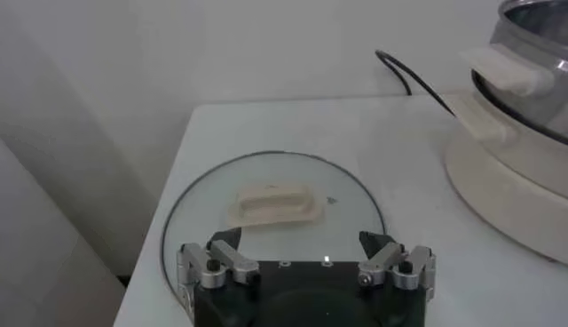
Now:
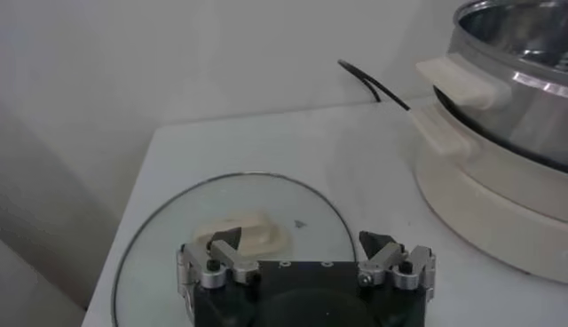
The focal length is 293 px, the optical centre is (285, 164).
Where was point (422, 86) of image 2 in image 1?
[455, 82]
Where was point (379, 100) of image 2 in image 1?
[410, 94]
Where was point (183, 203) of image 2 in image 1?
[222, 174]
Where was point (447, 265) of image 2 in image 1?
[473, 247]
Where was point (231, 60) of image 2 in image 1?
[272, 46]
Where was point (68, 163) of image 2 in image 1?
[112, 135]
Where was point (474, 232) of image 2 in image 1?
[502, 218]
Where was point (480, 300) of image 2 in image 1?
[504, 281]
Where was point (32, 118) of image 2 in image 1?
[85, 90]
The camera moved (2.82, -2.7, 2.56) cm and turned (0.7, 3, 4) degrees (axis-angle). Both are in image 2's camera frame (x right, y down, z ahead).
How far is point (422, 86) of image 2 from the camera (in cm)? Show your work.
Match in image 1: (455, 82)
Lens distortion: small
Without the rotation = (455, 82) rotated by (-0.7, -3, -4) degrees = (429, 77)
Parallax in y = 77 - 86 = -9 px, too small to triangulate
Depth by eye: about 60.3 cm
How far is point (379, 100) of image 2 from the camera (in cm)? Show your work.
Match in image 1: (410, 94)
Lens distortion: small
Without the rotation = (410, 94) rotated by (-0.7, -3, -4) degrees = (387, 91)
Parallax in y = 91 - 100 = -9 px, too small to triangulate
Depth by eye: about 60.6 cm
